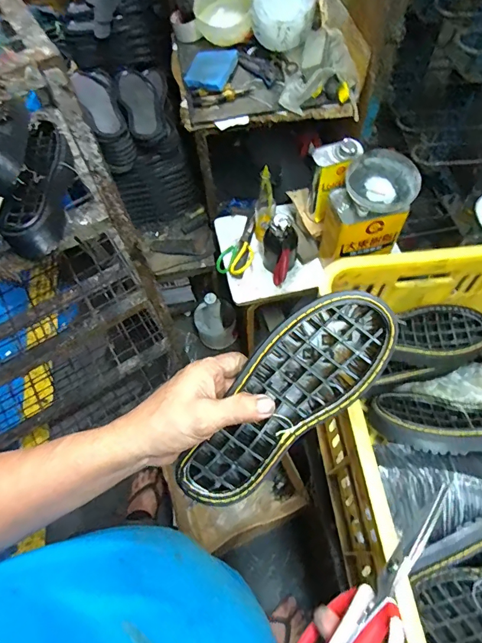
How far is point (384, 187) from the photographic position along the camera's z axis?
0.870 m

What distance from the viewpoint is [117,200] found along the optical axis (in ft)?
1.931

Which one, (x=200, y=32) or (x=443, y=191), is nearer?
(x=200, y=32)

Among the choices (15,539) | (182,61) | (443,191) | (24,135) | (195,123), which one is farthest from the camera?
(443,191)

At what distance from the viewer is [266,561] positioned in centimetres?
119.1

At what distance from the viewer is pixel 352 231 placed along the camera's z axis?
35.29 inches

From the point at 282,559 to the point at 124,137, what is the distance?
4.062 ft

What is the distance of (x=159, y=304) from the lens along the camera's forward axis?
849 millimetres

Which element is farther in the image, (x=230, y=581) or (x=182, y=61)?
(x=182, y=61)

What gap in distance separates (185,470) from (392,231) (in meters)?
0.740

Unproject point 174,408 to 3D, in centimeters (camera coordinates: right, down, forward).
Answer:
(-5.9, 7.7, 36.3)

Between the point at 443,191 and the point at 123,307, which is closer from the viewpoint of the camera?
the point at 123,307

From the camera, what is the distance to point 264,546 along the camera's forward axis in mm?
1212

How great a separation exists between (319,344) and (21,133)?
0.523 metres

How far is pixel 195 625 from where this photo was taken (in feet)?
1.012

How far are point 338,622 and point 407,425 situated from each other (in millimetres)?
346

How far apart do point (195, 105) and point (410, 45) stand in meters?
0.828

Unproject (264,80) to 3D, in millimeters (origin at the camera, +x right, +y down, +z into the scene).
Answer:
(56, -586, 982)

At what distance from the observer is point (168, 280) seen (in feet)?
4.561

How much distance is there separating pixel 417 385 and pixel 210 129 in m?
0.725

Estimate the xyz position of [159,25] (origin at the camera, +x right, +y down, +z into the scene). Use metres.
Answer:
(-0.264, -0.953, 1.295)

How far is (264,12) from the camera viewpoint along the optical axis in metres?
0.939

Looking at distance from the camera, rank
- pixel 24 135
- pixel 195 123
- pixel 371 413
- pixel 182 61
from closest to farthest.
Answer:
pixel 24 135
pixel 371 413
pixel 195 123
pixel 182 61
